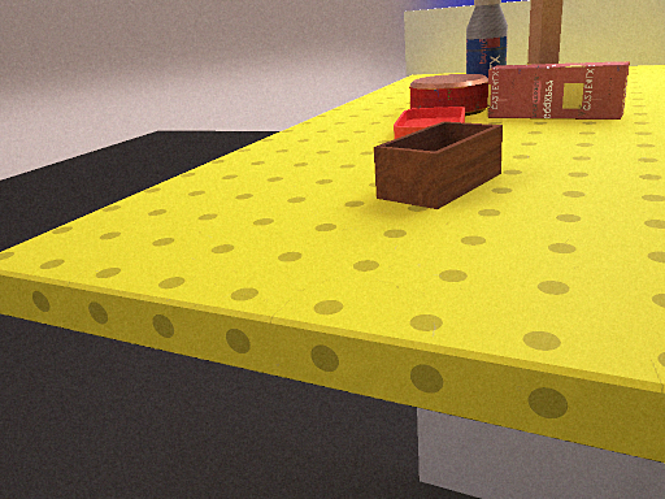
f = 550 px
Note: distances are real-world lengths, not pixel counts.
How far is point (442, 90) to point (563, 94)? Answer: 12 cm
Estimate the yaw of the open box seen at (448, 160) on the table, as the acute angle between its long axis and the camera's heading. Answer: 44 deg
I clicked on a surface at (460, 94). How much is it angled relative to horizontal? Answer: 89 deg
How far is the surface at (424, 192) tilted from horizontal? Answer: 90 deg
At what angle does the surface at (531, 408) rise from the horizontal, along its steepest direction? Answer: 90 deg
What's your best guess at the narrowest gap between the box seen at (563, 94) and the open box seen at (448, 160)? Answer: 18 cm
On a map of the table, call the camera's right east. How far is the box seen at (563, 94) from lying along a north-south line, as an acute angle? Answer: 57 deg
